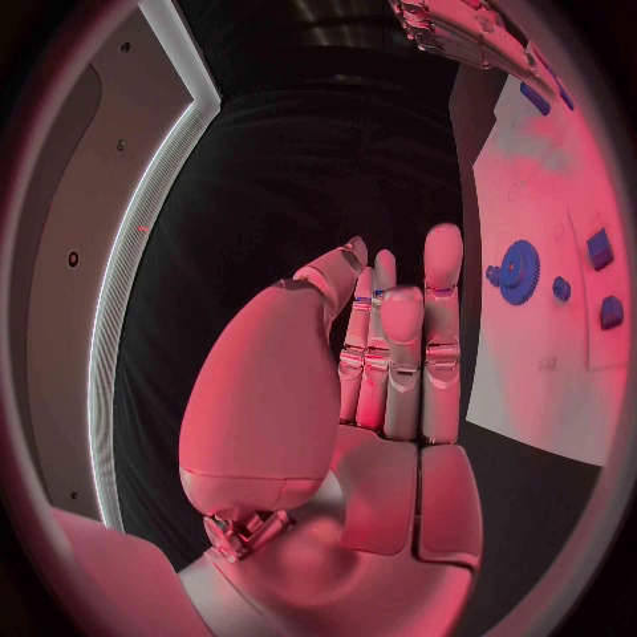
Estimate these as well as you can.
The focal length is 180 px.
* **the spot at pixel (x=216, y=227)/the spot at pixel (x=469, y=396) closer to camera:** The spot at pixel (x=469, y=396)
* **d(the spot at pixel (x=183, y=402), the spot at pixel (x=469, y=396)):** 97.2 cm
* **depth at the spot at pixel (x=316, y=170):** 67.9 cm
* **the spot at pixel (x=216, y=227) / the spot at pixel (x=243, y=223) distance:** 16.0 cm
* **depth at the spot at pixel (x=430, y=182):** 58.5 cm
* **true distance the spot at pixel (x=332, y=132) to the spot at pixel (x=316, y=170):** 22.7 cm
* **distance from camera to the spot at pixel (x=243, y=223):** 70.8 cm
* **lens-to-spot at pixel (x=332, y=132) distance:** 69.6 cm
